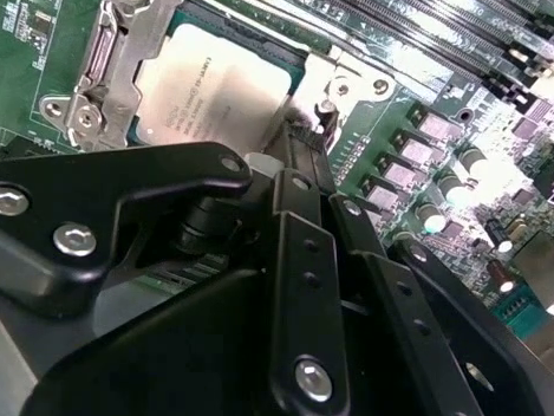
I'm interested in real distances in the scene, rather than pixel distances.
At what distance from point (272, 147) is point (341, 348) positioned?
9.0 centimetres

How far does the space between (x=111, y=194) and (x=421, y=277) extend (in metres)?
0.07

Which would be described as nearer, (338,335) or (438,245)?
(338,335)

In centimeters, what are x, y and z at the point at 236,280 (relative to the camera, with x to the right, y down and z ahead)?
(-0.8, 1.3, 8.8)

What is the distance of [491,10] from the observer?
13.7cm

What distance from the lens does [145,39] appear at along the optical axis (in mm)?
134

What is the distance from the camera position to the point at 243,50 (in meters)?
0.14

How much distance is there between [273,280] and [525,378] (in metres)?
0.06

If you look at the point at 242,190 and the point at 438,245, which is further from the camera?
the point at 438,245

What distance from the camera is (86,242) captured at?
0.239 ft

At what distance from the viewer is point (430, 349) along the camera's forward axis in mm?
84

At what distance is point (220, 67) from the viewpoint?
13.8 centimetres

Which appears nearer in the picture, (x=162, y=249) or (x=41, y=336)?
(x=41, y=336)

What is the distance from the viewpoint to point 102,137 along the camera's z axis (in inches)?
6.06

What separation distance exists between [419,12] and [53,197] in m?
0.12

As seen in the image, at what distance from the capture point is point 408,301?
0.310 ft

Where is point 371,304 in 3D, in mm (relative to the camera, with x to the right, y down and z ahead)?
(19, 19, 96)

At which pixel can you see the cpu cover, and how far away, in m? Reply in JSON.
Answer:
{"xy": [137, 54], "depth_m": 0.137}
